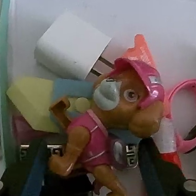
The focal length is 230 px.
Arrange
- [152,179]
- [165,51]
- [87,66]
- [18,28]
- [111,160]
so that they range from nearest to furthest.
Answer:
[152,179] → [111,160] → [87,66] → [18,28] → [165,51]

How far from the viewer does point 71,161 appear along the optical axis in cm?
11.1

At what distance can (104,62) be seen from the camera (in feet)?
0.55

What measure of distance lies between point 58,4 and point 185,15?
13.9cm

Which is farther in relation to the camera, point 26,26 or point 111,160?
point 26,26

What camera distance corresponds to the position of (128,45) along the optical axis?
0.20m

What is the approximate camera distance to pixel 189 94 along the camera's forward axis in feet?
0.65

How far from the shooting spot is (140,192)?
0.16 m

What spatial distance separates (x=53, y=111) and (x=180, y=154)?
0.381 feet

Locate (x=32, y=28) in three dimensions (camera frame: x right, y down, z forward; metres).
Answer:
(-0.055, -0.058, 0.180)

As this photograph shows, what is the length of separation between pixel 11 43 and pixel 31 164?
0.11 metres

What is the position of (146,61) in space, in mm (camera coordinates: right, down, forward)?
(37, -27, 166)

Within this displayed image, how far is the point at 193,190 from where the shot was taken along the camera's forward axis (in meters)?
0.08

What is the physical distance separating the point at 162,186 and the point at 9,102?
108mm

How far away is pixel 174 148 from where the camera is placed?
6.00 inches

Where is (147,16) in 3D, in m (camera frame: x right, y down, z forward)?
(0.050, -0.080, 0.214)

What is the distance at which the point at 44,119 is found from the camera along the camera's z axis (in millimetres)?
137

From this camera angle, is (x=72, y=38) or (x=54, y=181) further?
(x=72, y=38)

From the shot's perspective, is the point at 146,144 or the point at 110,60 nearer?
the point at 146,144

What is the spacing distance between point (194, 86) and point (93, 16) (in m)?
0.11

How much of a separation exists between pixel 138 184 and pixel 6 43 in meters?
0.14

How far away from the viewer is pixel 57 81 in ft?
0.48

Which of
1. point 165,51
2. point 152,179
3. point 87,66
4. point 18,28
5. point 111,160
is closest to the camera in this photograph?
point 152,179
